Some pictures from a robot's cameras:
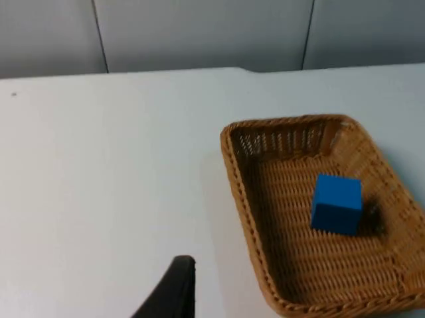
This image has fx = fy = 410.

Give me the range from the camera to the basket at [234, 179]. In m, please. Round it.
0.49m.
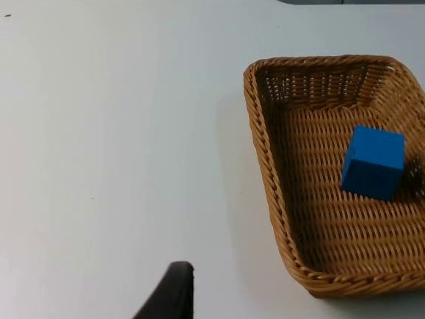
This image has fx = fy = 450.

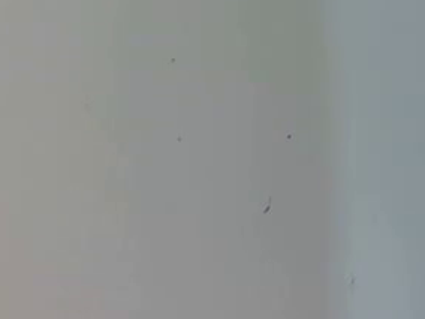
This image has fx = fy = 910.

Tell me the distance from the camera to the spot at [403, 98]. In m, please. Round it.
0.35m.
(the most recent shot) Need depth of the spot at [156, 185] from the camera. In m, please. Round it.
0.30m.
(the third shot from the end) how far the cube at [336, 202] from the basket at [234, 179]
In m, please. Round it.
0.12m.
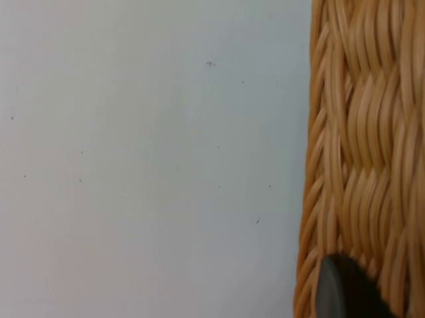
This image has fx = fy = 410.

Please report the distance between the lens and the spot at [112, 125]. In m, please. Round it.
0.24m.
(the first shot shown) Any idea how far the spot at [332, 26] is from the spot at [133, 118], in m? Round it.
0.44m.
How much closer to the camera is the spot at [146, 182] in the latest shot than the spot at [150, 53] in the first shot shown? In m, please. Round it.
0.57m.
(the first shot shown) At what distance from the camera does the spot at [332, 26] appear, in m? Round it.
0.81m.
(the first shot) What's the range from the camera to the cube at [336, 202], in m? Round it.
0.46m.
